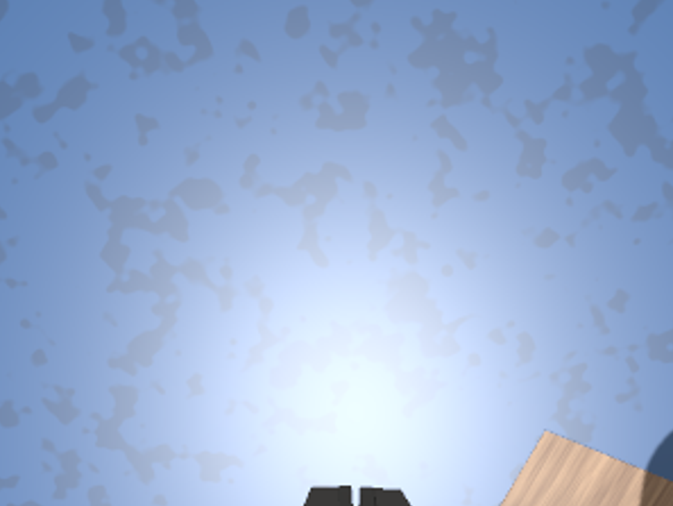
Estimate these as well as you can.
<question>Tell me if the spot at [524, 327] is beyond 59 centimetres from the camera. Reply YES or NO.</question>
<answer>NO.</answer>
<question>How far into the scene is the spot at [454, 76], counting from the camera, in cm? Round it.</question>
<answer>28 centimetres.</answer>
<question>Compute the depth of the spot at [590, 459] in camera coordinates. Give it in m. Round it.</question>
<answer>0.32 metres.</answer>
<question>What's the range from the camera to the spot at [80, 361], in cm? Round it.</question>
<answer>31 centimetres.</answer>
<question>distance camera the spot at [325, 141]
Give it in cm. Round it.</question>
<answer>29 centimetres.</answer>
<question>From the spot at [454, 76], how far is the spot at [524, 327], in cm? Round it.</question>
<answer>7 centimetres.</answer>
